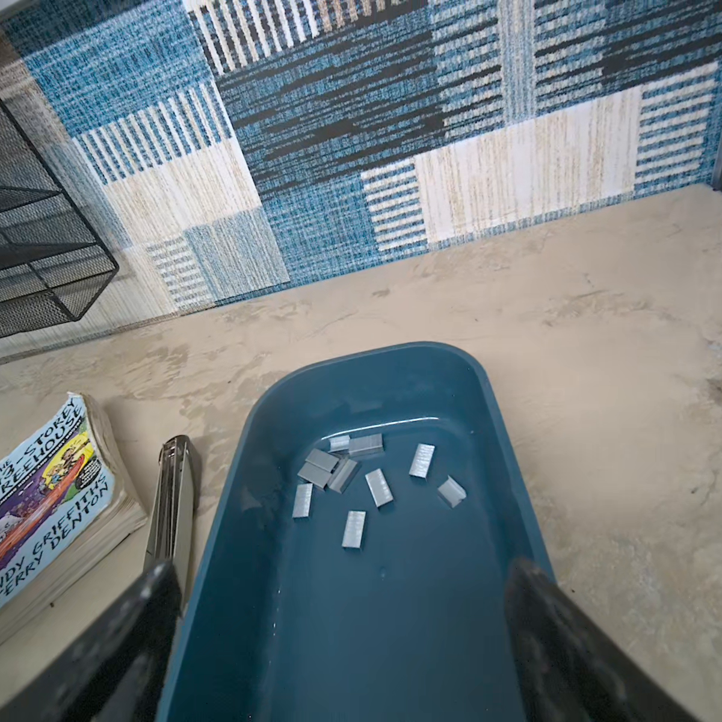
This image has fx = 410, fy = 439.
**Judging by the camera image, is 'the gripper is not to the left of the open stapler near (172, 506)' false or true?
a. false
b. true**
b. true

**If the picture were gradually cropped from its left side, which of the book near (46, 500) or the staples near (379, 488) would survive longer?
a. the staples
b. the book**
a. the staples

